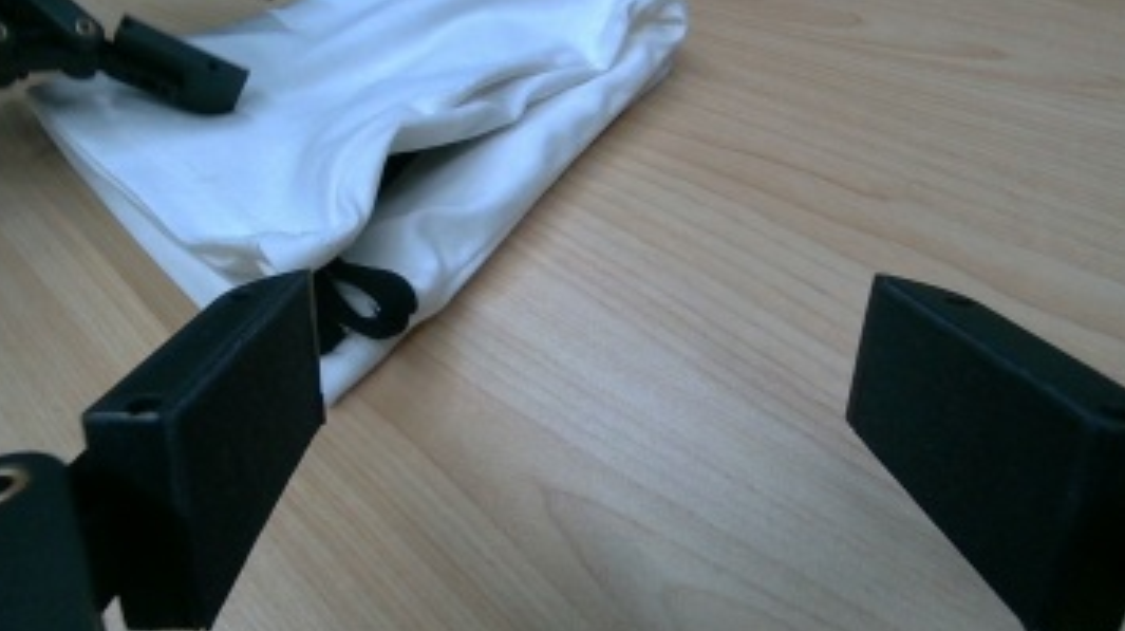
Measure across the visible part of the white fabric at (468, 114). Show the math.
True size ≈ 18.7 cm
Endpoints: (138, 237), (681, 36)
Size in pixels = √((681 - 138)² + (237 - 36)²) = 579 px
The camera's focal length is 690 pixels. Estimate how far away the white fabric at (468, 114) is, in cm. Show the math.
Distance from the camera = focal length · true size / size in pixels = 690 · 18.7 / 579 = 22.3 cm
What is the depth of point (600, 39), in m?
0.227
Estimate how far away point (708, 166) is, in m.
0.215
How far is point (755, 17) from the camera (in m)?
0.276
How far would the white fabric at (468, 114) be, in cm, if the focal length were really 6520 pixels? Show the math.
Distance from the camera = focal length · true size / size in pixels = 6520 · 18.7 / 579 = 210.6 cm
